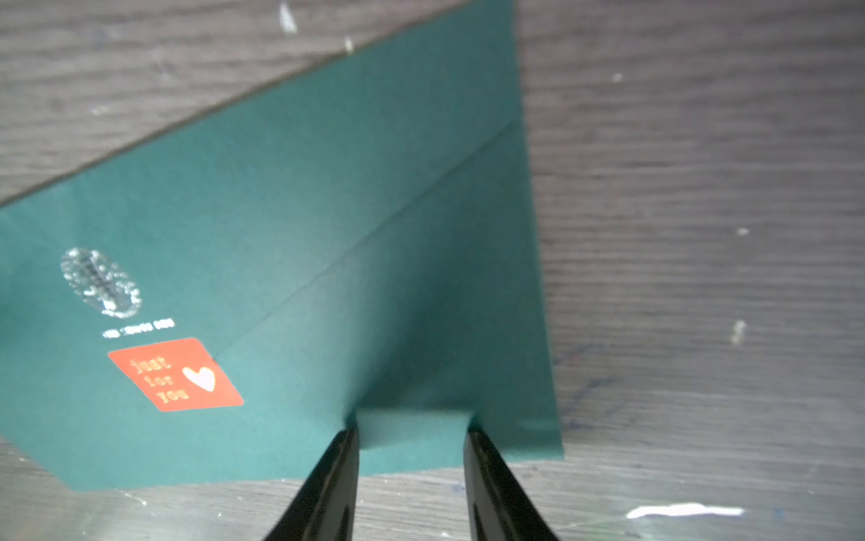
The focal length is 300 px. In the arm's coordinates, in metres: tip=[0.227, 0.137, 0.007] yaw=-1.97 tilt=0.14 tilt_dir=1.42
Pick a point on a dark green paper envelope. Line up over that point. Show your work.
Dark green paper envelope: pixel (320, 224)
Going straight down, the gripper lands at: (422, 442)
Error right in the image ≈ -0.022 m
Error up in the image ≈ 0.067 m
Image right, in the arm's axes = (cos(yaw), sin(yaw)) = (cos(-1.97), sin(-1.97)) = (-0.389, -0.921)
Image up, in the arm's axes = (-sin(yaw), cos(yaw)) = (0.921, -0.389)
Move = error right × image right + error up × image up = -0.022 × (-0.389, -0.921) + 0.067 × (0.921, -0.389) = (0.070, -0.006) m
Goal = tip + move = (0.227, 0.137) + (0.070, -0.006) = (0.297, 0.131) m
Length of the move = √(0.070² + (-0.006)²) = 0.070 m
Lined up already (within 0.02 m)? 0.070 ≥ 0.02, so no
